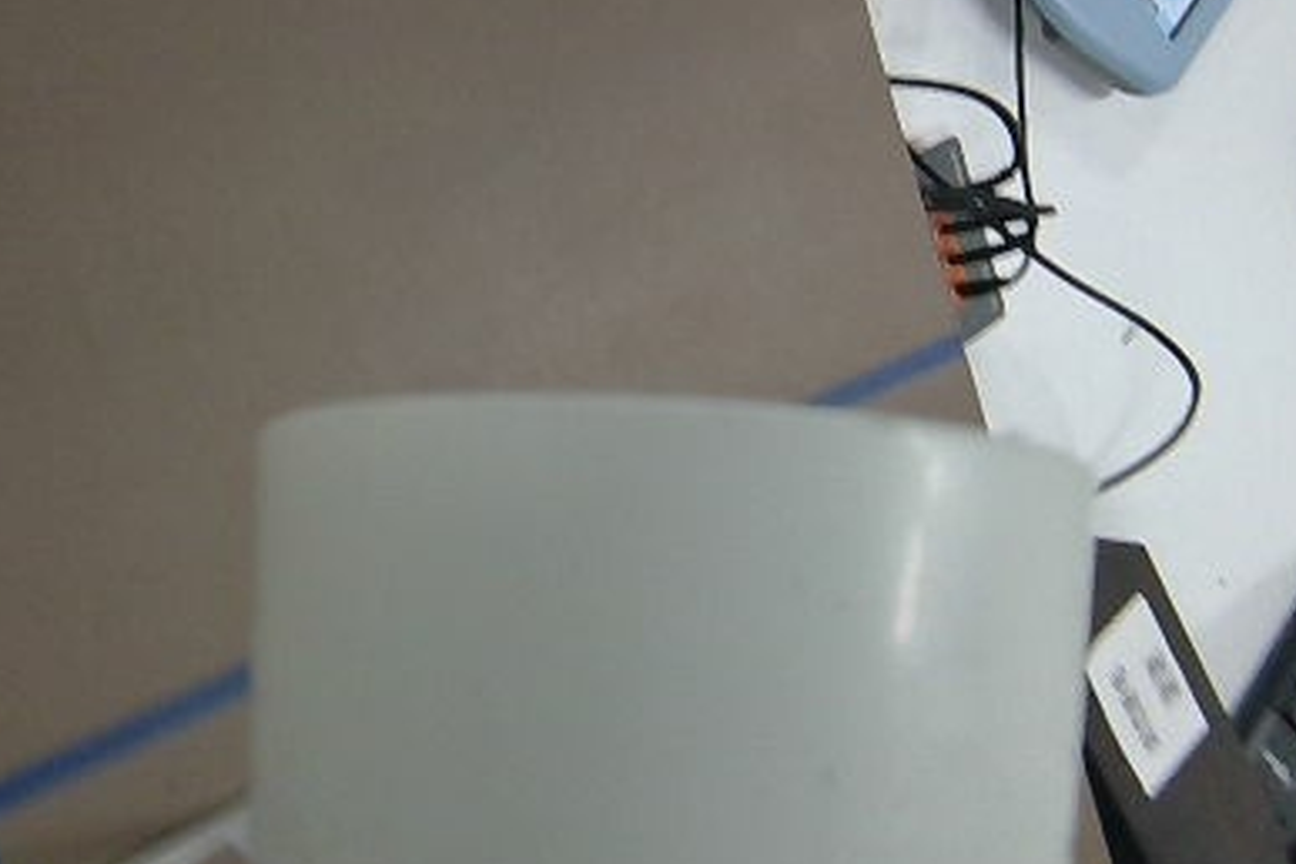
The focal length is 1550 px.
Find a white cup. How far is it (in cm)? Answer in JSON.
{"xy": [664, 704], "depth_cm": 10.1}
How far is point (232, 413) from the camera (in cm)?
47.1
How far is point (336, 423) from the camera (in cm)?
11.6
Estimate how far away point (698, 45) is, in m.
0.56
